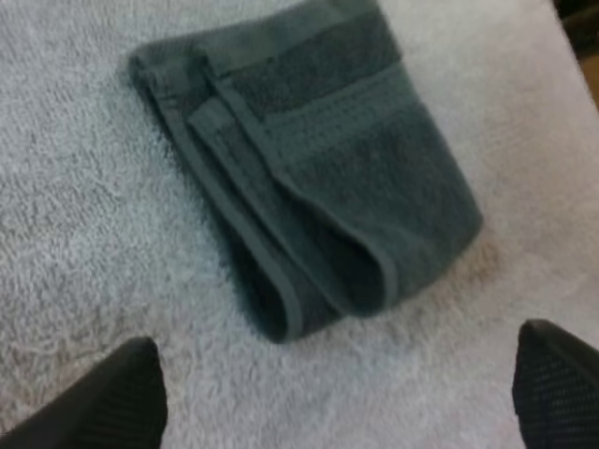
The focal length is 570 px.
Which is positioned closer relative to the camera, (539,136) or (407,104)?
(407,104)

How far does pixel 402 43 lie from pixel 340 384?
0.194 meters

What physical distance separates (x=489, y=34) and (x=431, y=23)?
5.8 centimetres

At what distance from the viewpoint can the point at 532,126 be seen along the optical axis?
0.386 m

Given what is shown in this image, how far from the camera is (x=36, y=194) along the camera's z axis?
18.6cm

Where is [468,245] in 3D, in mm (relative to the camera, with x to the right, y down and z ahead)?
(86, 6, 313)

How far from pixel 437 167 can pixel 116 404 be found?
0.249 meters

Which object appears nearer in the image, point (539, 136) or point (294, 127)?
point (294, 127)

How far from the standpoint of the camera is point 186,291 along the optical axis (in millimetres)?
208

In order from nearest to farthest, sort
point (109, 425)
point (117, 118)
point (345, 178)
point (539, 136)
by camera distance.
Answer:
point (109, 425) < point (117, 118) < point (345, 178) < point (539, 136)

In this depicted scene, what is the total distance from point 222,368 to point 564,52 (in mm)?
373

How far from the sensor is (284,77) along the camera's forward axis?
10.06 inches

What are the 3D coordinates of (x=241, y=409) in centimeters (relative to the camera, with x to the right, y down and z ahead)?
(-2.5, 6.4, 21.0)

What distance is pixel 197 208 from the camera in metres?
0.219

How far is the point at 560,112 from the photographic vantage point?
1.356 ft

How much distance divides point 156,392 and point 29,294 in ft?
0.329

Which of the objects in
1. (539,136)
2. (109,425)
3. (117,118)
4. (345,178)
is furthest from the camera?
(539,136)

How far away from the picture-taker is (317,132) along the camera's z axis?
260 millimetres

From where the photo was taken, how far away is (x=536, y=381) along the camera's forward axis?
0.279 ft

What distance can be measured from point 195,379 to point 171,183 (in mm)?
73

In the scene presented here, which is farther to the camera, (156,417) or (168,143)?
(168,143)

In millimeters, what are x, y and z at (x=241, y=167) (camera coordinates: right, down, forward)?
(-28, -27, 231)

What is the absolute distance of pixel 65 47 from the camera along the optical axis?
0.674ft
